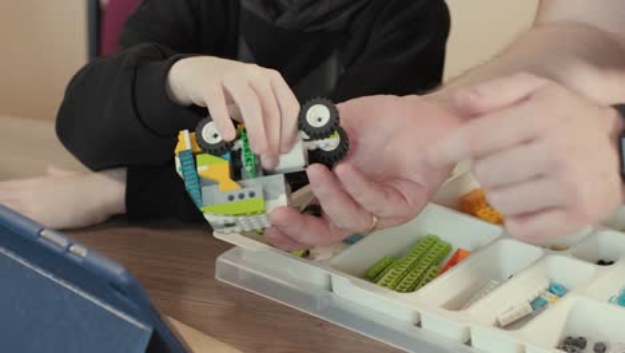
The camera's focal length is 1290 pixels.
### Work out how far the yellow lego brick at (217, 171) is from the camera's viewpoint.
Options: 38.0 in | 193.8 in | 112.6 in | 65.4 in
38.0 in

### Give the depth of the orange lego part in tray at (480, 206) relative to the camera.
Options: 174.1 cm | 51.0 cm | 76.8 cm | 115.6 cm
115.6 cm

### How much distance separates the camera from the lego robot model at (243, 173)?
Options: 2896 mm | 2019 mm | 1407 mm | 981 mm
981 mm

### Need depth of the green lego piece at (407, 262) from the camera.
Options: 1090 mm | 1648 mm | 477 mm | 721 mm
1090 mm

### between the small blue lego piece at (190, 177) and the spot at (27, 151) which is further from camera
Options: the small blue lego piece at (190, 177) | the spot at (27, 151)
the spot at (27, 151)

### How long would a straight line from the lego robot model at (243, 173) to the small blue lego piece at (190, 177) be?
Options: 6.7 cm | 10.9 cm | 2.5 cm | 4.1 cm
4.1 cm

